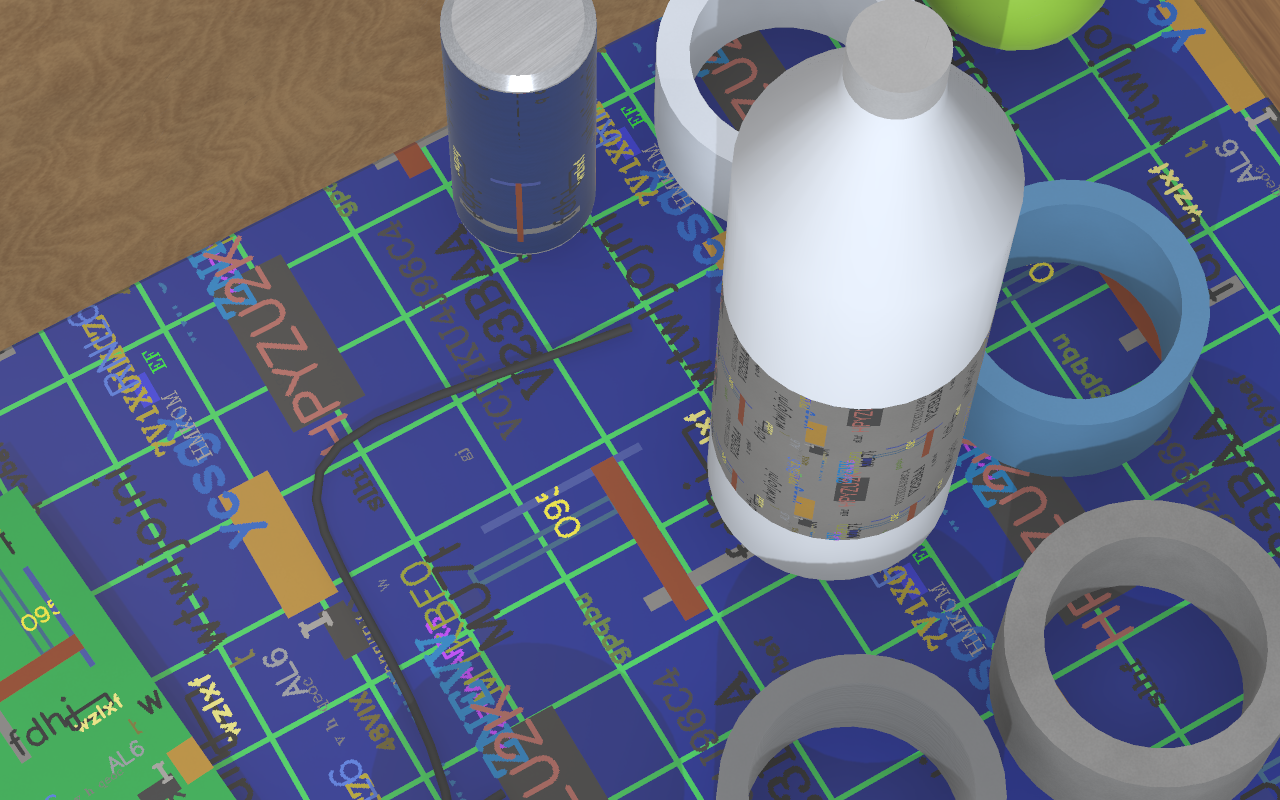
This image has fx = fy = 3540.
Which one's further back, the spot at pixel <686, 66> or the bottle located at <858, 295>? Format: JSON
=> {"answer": "spot at pixel <686, 66>"}
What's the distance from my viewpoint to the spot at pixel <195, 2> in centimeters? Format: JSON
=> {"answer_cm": 174}
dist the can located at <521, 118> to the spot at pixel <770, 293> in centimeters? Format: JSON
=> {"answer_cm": 17}
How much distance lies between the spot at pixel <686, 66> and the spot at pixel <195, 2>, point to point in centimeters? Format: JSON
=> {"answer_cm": 52}
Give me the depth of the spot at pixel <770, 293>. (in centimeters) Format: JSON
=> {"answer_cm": 107}
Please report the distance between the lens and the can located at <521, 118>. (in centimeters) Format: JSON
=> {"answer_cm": 120}
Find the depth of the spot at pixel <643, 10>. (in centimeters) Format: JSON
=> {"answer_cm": 202}
